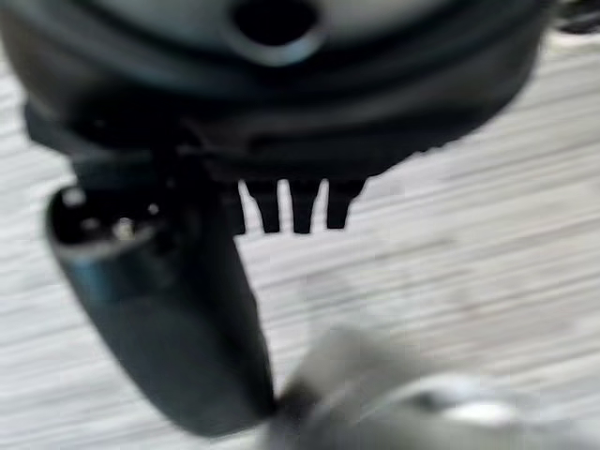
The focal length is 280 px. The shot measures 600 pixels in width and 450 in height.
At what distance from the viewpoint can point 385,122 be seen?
55 mm

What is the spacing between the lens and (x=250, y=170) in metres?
0.071

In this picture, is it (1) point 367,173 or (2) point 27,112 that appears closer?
(2) point 27,112

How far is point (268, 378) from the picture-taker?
10.0cm

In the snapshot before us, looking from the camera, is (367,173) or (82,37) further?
(367,173)

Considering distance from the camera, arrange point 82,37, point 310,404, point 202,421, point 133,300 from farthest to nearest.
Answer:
point 310,404, point 202,421, point 133,300, point 82,37

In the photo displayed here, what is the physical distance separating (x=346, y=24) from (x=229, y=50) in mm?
18

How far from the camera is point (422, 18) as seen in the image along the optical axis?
0.042 metres

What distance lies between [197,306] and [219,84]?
4.9 centimetres

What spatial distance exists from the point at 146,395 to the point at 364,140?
0.292 feet

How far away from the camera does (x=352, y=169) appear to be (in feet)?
0.237

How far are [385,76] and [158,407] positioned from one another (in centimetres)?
10.3

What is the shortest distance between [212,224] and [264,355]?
53 mm

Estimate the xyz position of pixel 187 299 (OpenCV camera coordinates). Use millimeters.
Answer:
(-26, 15, 66)

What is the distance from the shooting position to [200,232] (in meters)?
0.066

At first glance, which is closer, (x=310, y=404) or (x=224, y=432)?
(x=224, y=432)

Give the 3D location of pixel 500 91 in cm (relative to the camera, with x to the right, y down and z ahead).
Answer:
(3.8, -2.7, 5.4)

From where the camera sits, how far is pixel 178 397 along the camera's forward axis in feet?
0.263

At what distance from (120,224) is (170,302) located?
0.066ft

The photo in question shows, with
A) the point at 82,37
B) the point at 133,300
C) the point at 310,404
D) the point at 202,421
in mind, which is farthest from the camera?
the point at 310,404

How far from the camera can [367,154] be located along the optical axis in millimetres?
64

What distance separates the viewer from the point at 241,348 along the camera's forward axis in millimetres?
83

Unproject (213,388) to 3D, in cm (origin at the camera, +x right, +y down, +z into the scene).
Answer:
(-2.5, 4.5, 8.2)
